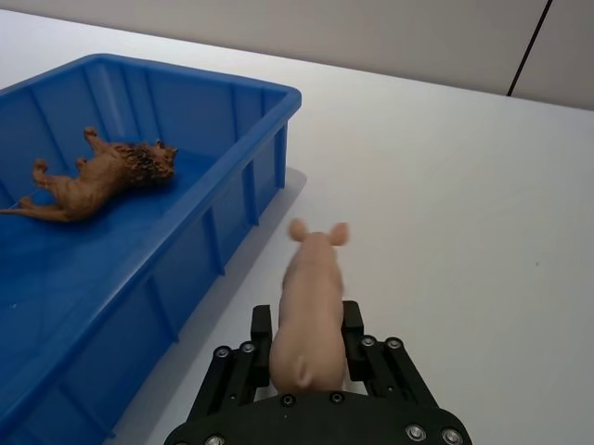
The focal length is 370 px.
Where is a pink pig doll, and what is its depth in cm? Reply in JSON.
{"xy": [312, 306], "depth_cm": 15.4}
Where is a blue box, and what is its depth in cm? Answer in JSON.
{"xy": [237, 175], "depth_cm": 20.5}
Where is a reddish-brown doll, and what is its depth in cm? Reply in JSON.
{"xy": [97, 177], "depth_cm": 25.2}
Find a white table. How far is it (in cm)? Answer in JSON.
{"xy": [445, 184], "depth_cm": 31.2}
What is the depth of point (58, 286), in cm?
21.8
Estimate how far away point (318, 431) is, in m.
0.100
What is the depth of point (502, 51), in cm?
42.6
